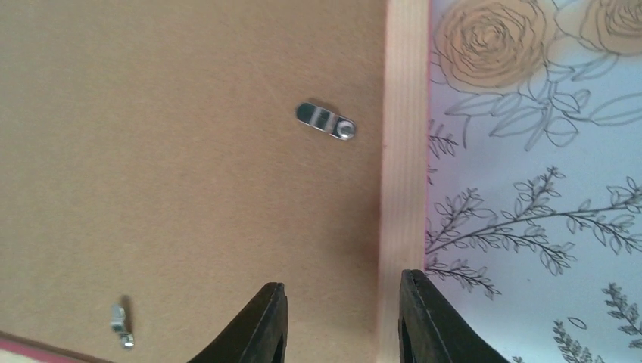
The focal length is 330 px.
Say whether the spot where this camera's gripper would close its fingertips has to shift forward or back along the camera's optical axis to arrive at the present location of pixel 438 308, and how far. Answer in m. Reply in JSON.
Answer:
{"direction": "back", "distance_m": 0.023}

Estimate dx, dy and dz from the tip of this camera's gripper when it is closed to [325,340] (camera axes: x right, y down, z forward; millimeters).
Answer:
(-1, 25, 27)

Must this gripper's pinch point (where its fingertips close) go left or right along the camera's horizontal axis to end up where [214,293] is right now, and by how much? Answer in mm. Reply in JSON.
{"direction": "left", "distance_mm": 48}

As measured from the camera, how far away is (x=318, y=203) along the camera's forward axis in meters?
0.128

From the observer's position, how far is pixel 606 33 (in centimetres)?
10.5

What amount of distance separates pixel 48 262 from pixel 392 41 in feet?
0.676

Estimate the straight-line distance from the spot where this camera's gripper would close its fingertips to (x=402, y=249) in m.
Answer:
0.036

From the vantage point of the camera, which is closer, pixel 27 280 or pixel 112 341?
pixel 112 341

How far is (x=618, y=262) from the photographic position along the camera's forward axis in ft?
0.332

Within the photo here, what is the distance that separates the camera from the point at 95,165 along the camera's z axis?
168 millimetres

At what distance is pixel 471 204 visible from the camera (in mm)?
117

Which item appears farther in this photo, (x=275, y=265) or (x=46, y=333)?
(x=46, y=333)

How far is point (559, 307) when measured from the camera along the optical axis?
0.347 feet

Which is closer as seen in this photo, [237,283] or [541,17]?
[541,17]

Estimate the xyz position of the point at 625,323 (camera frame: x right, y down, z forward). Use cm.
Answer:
(9.4, 4.3, 10.0)

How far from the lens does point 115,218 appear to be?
0.528 feet

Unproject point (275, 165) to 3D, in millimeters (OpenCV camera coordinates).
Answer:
(-20, -8, 135)

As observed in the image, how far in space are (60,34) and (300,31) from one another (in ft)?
0.486

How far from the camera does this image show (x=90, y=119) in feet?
0.559

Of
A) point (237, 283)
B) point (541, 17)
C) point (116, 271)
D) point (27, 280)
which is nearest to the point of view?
point (541, 17)

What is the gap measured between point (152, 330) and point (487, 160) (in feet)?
0.524

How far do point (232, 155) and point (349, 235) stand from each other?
0.202 ft

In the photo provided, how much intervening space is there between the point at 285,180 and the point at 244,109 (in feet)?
0.122

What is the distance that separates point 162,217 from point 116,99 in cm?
6.8

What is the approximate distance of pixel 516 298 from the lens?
110 millimetres

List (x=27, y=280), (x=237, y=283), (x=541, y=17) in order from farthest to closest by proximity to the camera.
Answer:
1. (x=27, y=280)
2. (x=237, y=283)
3. (x=541, y=17)

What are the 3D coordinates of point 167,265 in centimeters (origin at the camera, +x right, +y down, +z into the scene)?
(-7.1, 3.7, 14.9)
